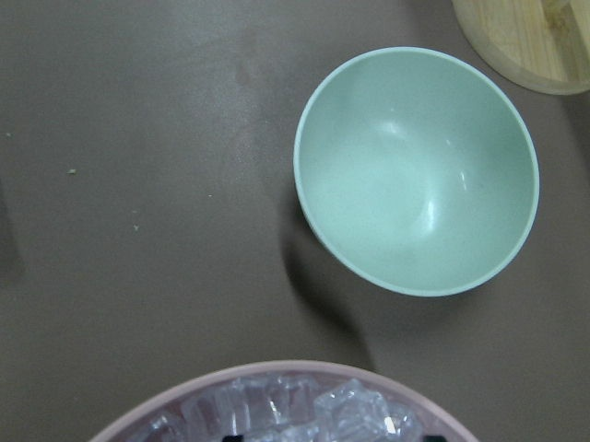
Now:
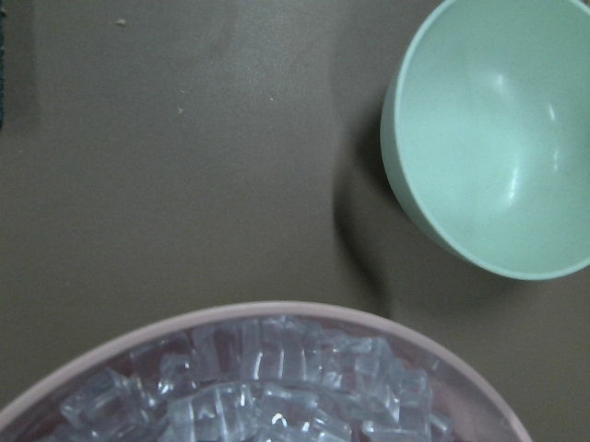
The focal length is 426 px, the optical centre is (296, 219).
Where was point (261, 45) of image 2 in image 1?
[190, 154]
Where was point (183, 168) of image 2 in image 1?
[150, 275]
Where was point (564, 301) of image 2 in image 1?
[523, 293]
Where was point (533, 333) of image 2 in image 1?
[502, 331]
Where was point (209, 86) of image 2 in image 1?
[155, 200]
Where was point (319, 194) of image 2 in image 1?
[271, 263]
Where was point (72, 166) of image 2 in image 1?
[58, 299]
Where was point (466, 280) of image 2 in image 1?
[424, 300]
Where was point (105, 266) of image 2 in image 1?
[104, 376]
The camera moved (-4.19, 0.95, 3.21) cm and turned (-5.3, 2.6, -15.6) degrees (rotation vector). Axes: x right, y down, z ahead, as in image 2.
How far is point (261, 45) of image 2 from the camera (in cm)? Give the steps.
Match in image 1: (190, 154)
Lens distortion: small
Corrected for the turn = (190, 154) rotated by (5.3, -2.6, 15.6) degrees = (195, 83)
Shift in x = 195 - 261 = -66 px
Pixels from centre = 195 - 296 = -101 px
Depth = (focal length * move right - pixels from centre * move ahead) / shift = (426 * (-4.19) - (-101) * 3.21) / (-66) = (-1784.94 - (-324.21)) / (-66) = -1460.73 / (-66) = 22.1 cm
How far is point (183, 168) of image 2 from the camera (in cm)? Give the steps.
Match in image 1: (150, 275)
Lens distortion: small
Corrected for the turn = (150, 275) rotated by (5.3, -2.6, 15.6) degrees = (124, 192)
Shift in x = 124 - 183 = -59 px
Pixels from centre = 124 - 296 = -172 px
Depth = (focal length * move right - pixels from centre * move ahead) / shift = (426 * (-4.19) - (-172) * 3.21) / (-59) = (-1784.94 - (-552.12)) / (-59) = -1232.82 / (-59) = 20.9 cm
